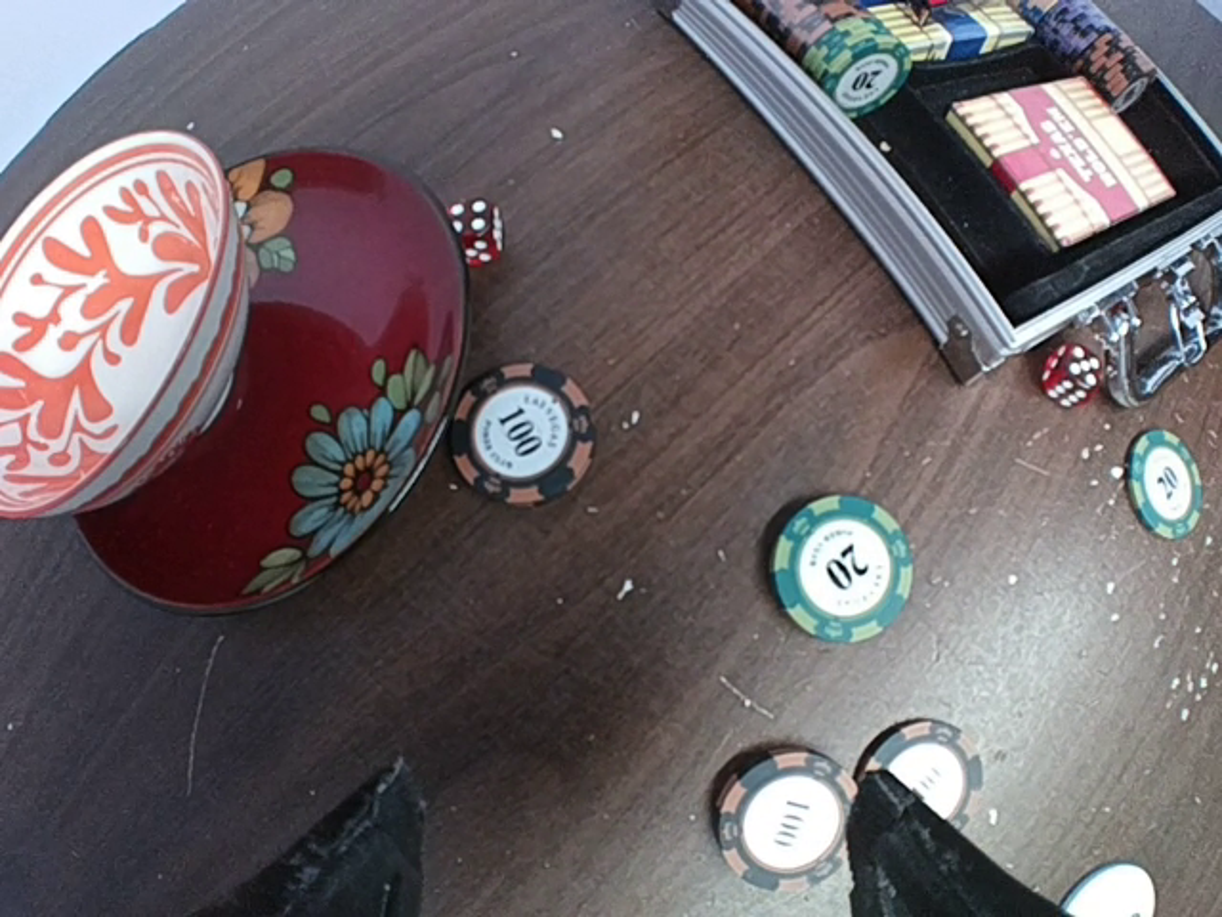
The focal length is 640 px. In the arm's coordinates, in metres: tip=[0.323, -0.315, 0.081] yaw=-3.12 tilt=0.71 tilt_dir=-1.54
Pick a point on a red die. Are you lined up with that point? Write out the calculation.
Red die: pixel (1072, 381)
Spot straight below the gripper: (634, 751)
Gap right in the picture: about 0.140 m
Gap up in the picture: about 0.104 m
Picture right, in the arm's axes = (cos(yaw), sin(yaw)) = (cos(-3.12), sin(-3.12)) = (-1.000, -0.022)
Picture up, in the arm's axes = (-sin(yaw), cos(yaw)) = (0.022, -1.000)
Move = gap right * picture right + gap up * picture up = 0.140 * (-1.000, -0.022) + 0.104 * (0.022, -1.000) = (-0.138, -0.107) m
Goal = tip + move = (0.323, -0.315) + (-0.138, -0.107) = (0.185, -0.422) m
Distance to move = sqrt((-0.138)^2 + (-0.107)^2) = 0.175 m
Lined up (within 0.02 m)? 0.175 >= 0.02, so no
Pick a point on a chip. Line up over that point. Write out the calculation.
Chip: pixel (524, 425)
Spot straight below the gripper: (634, 751)
Gap right in the picture: about -0.031 m
Gap up in the picture: about 0.088 m
Picture right, in the arm's axes = (cos(yaw), sin(yaw)) = (cos(-3.12), sin(-3.12)) = (-1.000, -0.022)
Picture up, in the arm's axes = (-sin(yaw), cos(yaw)) = (0.022, -1.000)
Move = gap right * picture right + gap up * picture up = -0.031 * (-1.000, -0.022) + 0.088 * (0.022, -1.000) = (0.033, -0.087) m
Goal = tip + move = (0.323, -0.315) + (0.033, -0.087) = (0.356, -0.402) m
Distance to move = sqrt(0.033^2 + (-0.087)^2) = 0.093 m
Already lined up (within 0.02 m)? 0.093 >= 0.02, so no
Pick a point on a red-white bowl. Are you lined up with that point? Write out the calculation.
Red-white bowl: pixel (86, 323)
Spot straight below the gripper: (634, 751)
Gap right in the picture: about -0.131 m
Gap up in the picture: about 0.091 m
Picture right, in the arm's axes = (cos(yaw), sin(yaw)) = (cos(-3.12), sin(-3.12)) = (-1.000, -0.022)
Picture up, in the arm's axes = (-sin(yaw), cos(yaw)) = (0.022, -1.000)
Move = gap right * picture right + gap up * picture up = -0.131 * (-1.000, -0.022) + 0.091 * (0.022, -1.000) = (0.133, -0.088) m
Goal = tip + move = (0.323, -0.315) + (0.133, -0.088) = (0.456, -0.403) m
Distance to move = sqrt(0.133^2 + (-0.088)^2) = 0.159 m
Lined up (within 0.02 m)? 0.159 >= 0.02, so no
